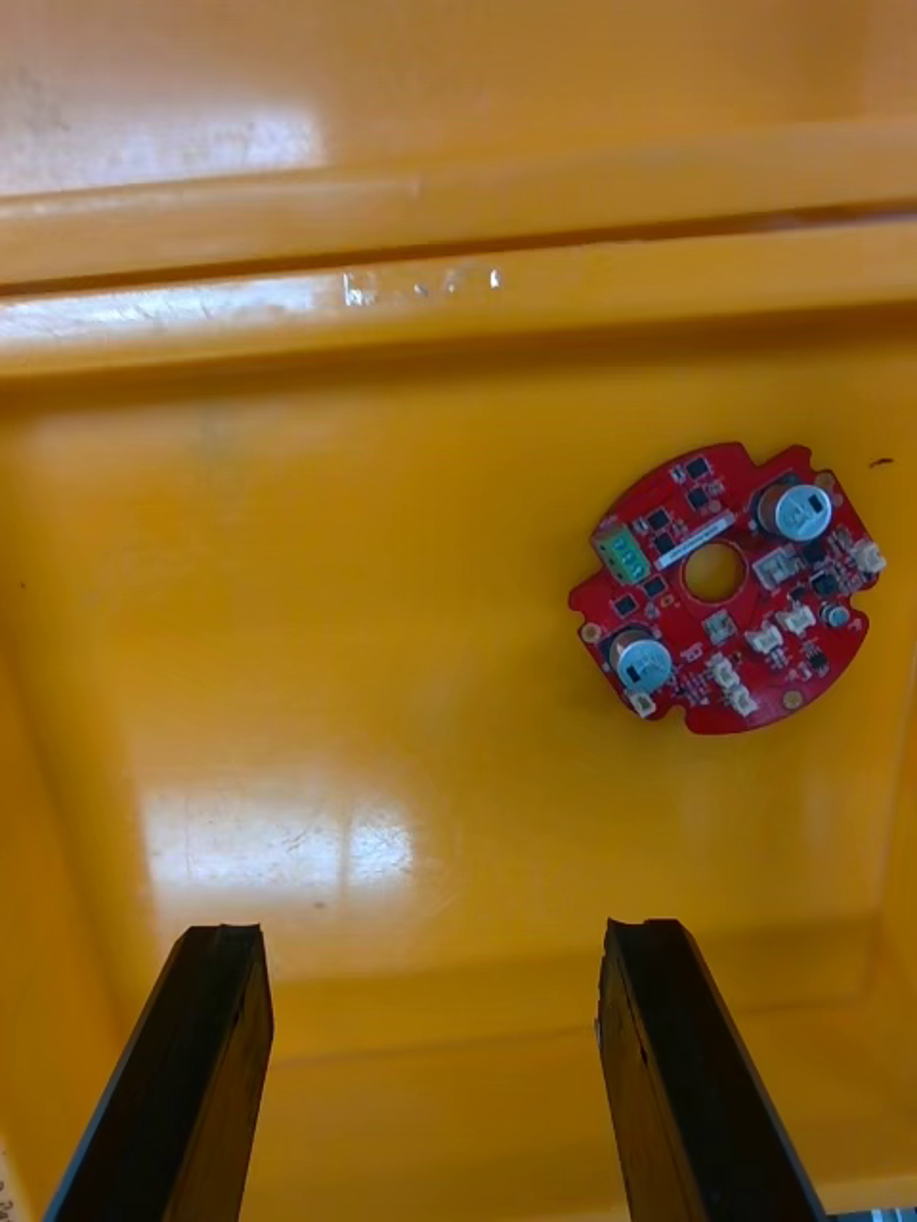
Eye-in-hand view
Query: width of the round red circuit board, in cm?
Result: 9.1 centimetres
